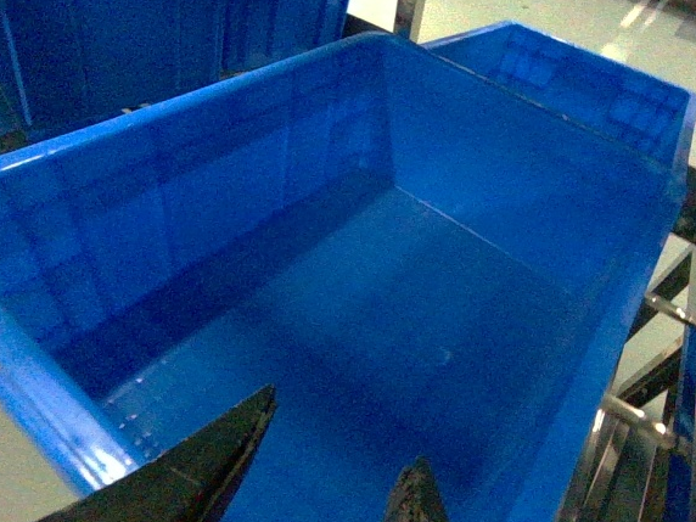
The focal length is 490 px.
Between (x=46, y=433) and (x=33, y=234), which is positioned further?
(x=33, y=234)

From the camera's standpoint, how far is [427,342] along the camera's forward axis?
0.441 metres

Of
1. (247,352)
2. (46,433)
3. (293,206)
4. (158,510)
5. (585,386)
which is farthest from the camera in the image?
(293,206)

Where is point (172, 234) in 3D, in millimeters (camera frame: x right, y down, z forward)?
(-140, -21, 395)

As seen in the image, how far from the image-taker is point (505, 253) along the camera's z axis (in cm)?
54.8

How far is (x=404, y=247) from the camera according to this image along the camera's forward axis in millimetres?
519

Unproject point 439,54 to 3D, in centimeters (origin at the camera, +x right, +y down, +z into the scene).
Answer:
(9.6, -21.6, 50.7)

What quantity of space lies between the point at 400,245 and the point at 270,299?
16.0cm

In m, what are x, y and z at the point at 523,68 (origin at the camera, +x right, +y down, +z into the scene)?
(0.322, -0.352, 0.885)

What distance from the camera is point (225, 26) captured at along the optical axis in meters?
0.674

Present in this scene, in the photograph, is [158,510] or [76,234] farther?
[76,234]

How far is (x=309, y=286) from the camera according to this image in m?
0.457

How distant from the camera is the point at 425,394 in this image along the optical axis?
15.74 inches

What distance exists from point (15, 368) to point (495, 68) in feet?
2.819

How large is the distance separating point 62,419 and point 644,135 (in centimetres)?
87.9

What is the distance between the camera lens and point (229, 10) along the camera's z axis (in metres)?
0.660

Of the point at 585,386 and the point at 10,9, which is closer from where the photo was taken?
the point at 585,386

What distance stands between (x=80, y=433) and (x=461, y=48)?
42.9 centimetres

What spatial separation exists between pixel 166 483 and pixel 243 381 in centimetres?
31.3

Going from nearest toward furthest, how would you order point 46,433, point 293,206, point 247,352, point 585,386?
point 46,433, point 585,386, point 247,352, point 293,206

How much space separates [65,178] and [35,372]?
0.464 feet

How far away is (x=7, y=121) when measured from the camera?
20.15 inches

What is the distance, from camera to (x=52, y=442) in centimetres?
17.5
